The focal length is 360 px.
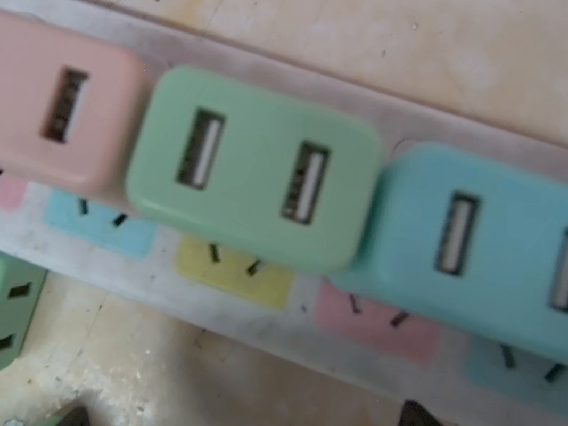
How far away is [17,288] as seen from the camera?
11.0 cm

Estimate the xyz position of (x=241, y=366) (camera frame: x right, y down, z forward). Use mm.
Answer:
(-16, 52, 127)

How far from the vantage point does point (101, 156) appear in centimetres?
5.8

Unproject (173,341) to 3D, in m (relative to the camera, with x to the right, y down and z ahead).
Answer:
(-0.041, 0.044, 0.126)

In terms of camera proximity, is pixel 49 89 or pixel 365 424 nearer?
pixel 49 89

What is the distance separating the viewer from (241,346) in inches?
5.02

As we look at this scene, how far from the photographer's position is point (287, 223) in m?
0.06

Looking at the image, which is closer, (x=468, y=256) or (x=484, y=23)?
(x=468, y=256)

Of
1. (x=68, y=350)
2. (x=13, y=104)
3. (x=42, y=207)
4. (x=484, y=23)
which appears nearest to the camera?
(x=13, y=104)

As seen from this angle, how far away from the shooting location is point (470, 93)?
0.14 m

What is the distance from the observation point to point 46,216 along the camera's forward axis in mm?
100

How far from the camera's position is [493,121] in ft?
0.47

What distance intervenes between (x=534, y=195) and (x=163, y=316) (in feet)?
0.37

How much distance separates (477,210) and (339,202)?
0.02m

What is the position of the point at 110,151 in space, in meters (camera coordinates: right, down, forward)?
(-0.030, -0.010, 0.059)

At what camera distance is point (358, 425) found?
12.7cm

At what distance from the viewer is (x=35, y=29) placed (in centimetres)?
6.0

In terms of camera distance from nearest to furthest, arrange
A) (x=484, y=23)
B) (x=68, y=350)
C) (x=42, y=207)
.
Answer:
(x=42, y=207)
(x=68, y=350)
(x=484, y=23)

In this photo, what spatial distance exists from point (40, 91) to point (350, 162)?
5.4 cm

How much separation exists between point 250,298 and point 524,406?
0.253 ft

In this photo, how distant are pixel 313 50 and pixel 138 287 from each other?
10.4 cm

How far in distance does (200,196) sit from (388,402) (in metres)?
0.11

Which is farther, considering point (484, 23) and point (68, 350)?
point (484, 23)
